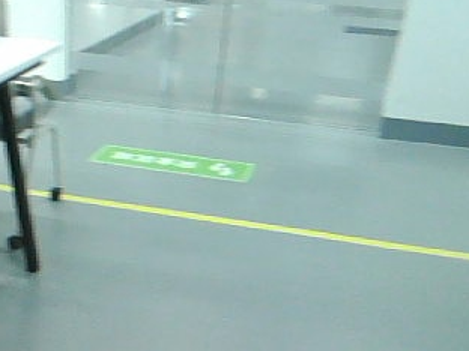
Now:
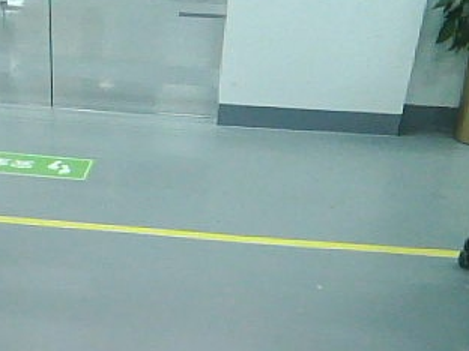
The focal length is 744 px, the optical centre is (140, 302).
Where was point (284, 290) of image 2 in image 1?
[438, 297]
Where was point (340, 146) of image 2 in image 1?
out of view
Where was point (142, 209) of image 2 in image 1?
[299, 212]
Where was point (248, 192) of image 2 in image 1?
[408, 204]
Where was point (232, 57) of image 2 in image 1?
[402, 72]
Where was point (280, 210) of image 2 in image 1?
[439, 223]
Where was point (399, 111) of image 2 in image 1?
out of view
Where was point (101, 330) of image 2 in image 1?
[254, 317]
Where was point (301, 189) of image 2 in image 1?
[463, 204]
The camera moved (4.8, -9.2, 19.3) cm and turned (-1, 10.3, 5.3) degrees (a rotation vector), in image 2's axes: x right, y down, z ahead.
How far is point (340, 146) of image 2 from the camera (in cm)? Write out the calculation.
Same point in image 1: out of view, so can't triangulate
Depth by eye ≈ 377.3 cm
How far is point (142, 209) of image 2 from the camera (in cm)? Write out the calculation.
Same point in image 1: (299, 212)
Lens distortion: small
Without the rotation = (299, 212) rotated by (1, -10.3, -5.3) degrees = (154, 193)
Disparity in y = 193 − 209 = -16 px
Pixels from centre = 193 − 302 = -109 px
Depth = (focal length × move down − pixels from centre × move ahead) ÷ disparity = (744 × (-9.2) − (-109) × 19.3) ÷ (-16) = (-6844.8 − (-2103.7)) ÷ (-16) = -4741.1 ÷ (-16) = 296.3 cm
